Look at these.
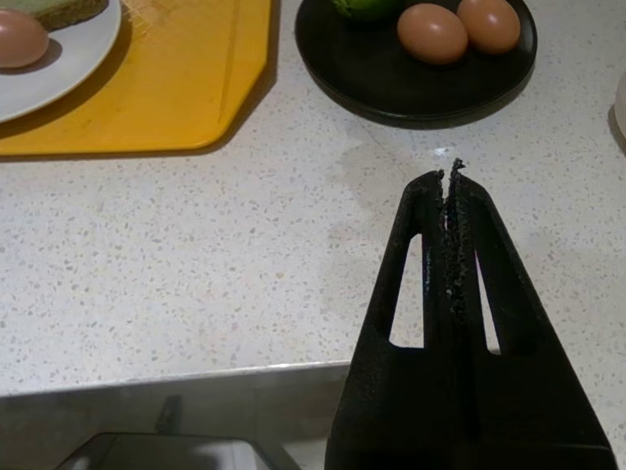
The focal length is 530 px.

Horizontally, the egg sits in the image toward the right.
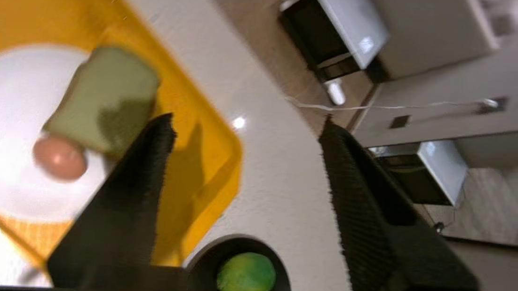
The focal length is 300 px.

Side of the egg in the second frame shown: left.
